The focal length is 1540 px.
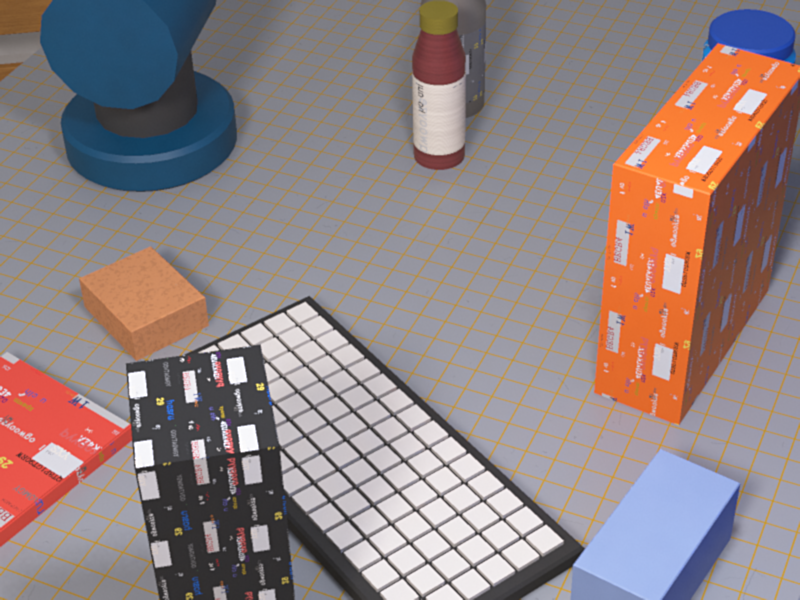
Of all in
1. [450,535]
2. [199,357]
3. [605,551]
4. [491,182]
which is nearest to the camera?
[199,357]

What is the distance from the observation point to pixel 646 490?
0.912 m

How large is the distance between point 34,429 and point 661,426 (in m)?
0.416

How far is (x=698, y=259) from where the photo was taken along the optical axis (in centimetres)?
93.5

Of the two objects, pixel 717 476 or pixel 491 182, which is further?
pixel 491 182

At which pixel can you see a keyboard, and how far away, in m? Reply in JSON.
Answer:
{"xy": [391, 475], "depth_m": 0.973}

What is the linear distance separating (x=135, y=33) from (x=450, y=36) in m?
0.240

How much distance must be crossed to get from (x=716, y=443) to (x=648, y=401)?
5.2cm

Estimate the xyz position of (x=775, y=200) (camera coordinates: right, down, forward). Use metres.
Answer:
(0.257, -0.068, 1.053)

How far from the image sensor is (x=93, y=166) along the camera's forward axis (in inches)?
48.54

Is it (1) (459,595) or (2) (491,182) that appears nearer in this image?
(1) (459,595)

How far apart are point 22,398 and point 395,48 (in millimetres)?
532

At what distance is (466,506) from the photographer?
3.122 feet

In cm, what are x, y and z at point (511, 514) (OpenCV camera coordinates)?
(6.9, 13.3, 95.0)

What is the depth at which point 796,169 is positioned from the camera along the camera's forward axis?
1246mm

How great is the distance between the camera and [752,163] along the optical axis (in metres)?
0.964

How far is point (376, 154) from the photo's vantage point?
1.275 meters

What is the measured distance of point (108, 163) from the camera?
1223 millimetres
